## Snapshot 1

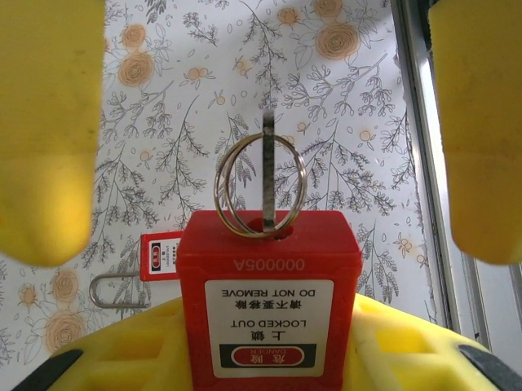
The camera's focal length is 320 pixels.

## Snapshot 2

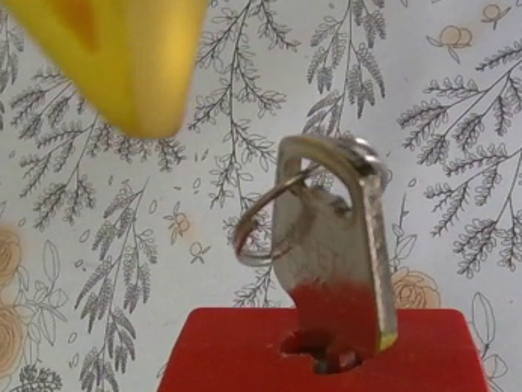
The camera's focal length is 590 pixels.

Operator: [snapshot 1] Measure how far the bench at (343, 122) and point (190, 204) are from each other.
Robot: about 15.2 centimetres
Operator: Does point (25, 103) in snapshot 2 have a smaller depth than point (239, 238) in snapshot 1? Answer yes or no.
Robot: no
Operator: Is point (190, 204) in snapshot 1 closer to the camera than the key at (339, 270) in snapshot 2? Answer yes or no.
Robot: no
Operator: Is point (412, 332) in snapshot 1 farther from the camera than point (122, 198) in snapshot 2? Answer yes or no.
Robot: no
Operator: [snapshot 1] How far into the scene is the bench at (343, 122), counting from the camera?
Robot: about 27.5 centimetres
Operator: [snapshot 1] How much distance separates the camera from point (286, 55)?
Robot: about 29.8 centimetres
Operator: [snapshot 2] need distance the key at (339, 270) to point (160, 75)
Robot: about 3.1 centimetres
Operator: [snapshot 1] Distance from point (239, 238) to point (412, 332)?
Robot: about 4.4 centimetres
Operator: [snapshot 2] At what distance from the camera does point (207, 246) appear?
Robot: about 26.6 centimetres
